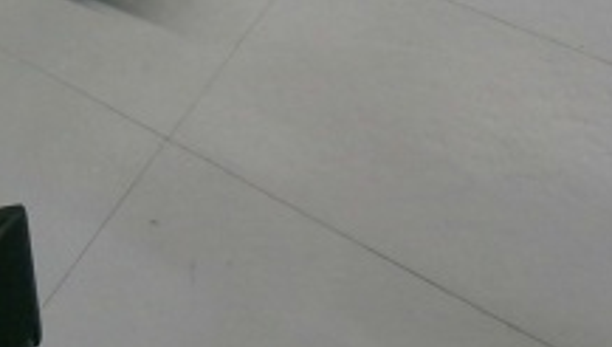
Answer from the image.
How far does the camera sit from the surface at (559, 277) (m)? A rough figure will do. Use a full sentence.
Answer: The camera sees the surface at (559, 277) at a depth of 0.18 m.
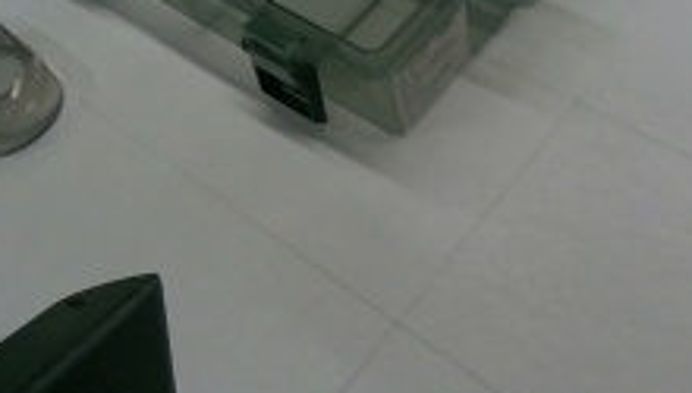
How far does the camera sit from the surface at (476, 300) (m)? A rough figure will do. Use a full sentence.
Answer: The camera sees the surface at (476, 300) at a depth of 0.19 m.
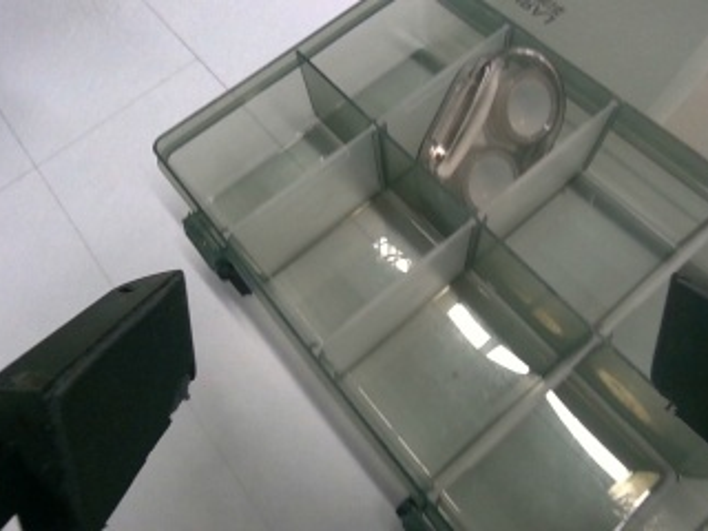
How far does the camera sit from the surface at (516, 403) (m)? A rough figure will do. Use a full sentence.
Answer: The camera sees the surface at (516, 403) at a depth of 0.16 m.
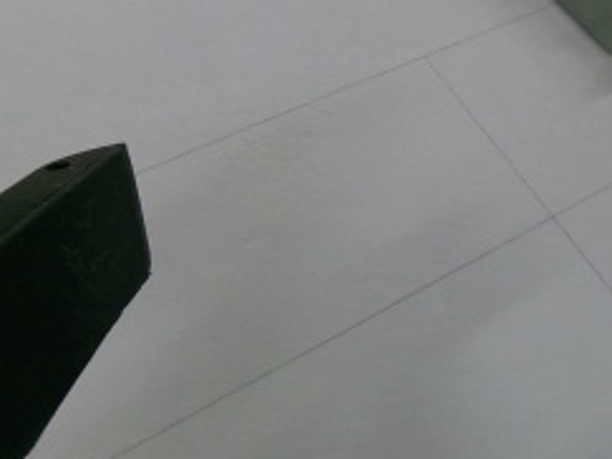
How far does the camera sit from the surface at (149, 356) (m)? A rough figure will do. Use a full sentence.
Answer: The camera sees the surface at (149, 356) at a depth of 0.19 m.
